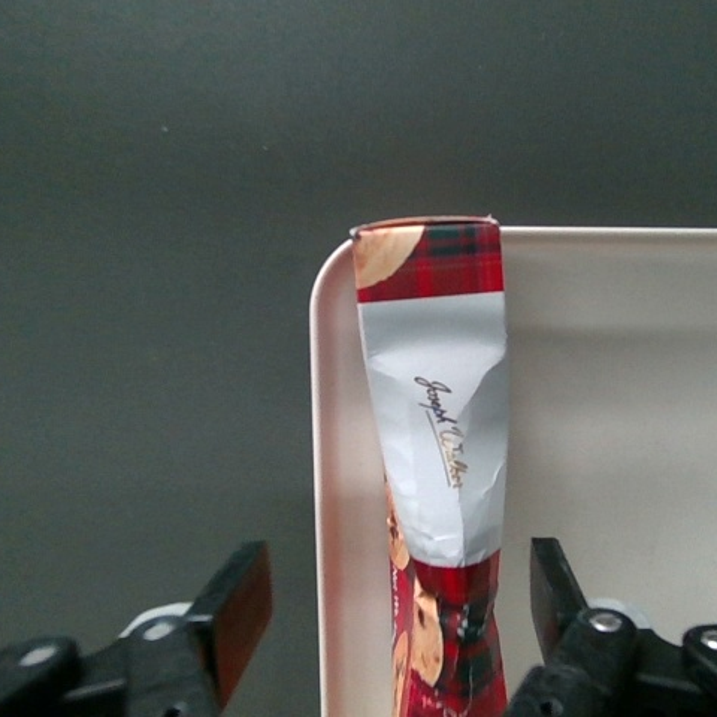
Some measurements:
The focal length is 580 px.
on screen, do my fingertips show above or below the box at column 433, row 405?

Below

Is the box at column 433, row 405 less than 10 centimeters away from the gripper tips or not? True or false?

True

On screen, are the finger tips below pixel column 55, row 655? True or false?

False

